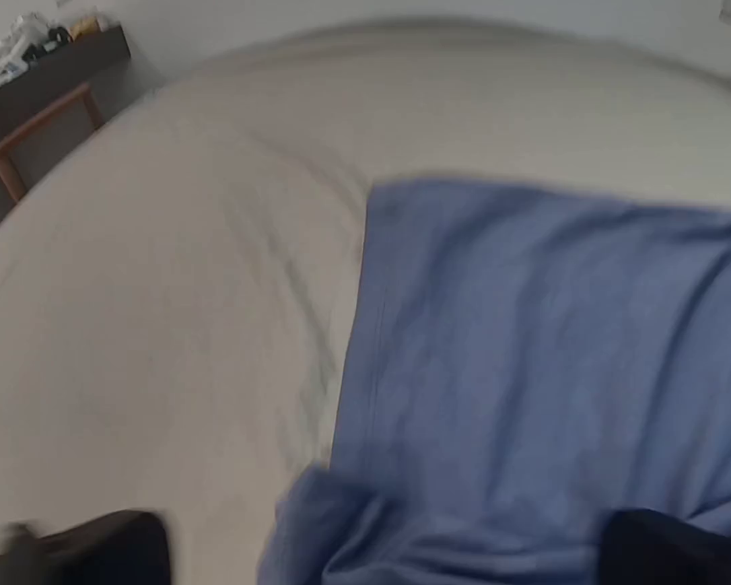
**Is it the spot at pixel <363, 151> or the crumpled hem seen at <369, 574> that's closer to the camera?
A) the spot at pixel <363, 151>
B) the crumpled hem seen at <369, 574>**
B

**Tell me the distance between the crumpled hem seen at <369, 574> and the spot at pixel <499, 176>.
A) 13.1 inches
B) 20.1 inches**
A

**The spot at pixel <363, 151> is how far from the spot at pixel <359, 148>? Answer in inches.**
0.4 inches

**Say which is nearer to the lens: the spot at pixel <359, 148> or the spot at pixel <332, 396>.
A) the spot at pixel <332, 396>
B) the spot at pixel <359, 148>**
A

